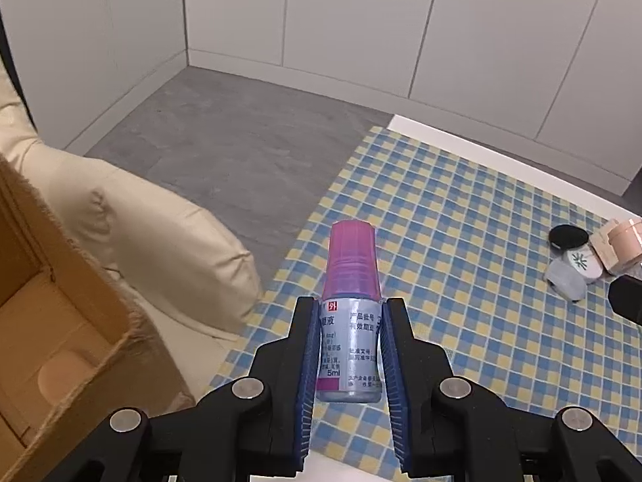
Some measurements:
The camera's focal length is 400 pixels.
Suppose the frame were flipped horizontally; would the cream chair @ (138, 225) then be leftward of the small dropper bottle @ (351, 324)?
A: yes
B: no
B
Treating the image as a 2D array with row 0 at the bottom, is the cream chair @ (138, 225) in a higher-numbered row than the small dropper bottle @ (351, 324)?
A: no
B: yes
B
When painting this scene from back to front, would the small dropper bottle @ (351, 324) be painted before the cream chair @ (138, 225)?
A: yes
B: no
B
